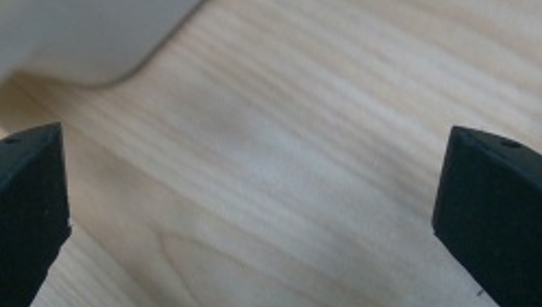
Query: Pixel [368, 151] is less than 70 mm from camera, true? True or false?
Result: false
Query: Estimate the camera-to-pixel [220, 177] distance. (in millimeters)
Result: 130 mm
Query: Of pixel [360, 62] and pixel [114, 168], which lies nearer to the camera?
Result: pixel [114, 168]
